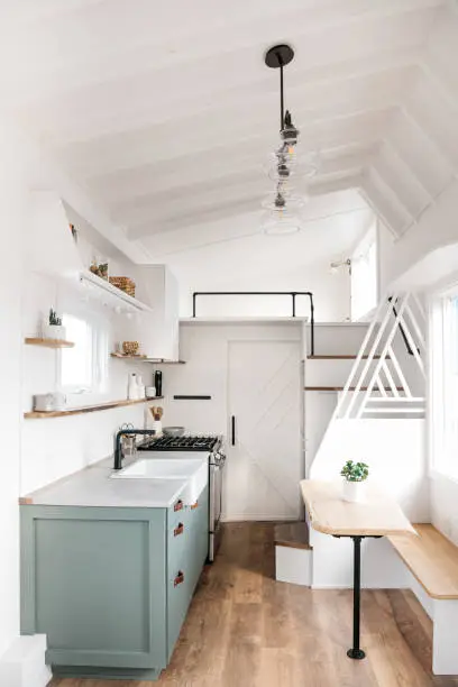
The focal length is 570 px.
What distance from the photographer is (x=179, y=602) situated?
301 cm

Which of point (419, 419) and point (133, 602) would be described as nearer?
point (133, 602)

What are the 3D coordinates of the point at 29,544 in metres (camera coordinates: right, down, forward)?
(-0.96, 0.97, 2.74)

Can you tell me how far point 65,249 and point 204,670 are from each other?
222 cm

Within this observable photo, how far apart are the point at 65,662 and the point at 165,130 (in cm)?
274

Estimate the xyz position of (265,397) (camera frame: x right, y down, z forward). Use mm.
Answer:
(390, 582, 6094)

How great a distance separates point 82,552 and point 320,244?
514cm

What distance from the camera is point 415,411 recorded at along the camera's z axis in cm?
428

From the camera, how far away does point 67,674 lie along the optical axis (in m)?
2.79

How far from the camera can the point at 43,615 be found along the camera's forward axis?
2.72 meters

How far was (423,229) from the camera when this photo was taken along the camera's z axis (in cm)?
380

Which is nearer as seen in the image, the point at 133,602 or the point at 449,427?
the point at 133,602

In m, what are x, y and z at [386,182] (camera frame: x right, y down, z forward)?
(1.18, -1.20, 4.26)

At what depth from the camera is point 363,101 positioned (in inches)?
130

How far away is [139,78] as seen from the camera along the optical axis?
2570mm

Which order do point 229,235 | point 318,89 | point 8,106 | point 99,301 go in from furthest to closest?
point 229,235
point 99,301
point 318,89
point 8,106

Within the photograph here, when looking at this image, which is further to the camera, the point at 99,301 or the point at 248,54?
the point at 99,301

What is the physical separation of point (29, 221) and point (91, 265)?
0.89 m

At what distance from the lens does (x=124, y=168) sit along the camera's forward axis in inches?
134

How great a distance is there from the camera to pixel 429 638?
3275mm

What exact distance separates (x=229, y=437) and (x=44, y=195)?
380cm

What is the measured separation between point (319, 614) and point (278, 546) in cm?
66

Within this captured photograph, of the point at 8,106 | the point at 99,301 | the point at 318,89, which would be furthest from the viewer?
the point at 99,301
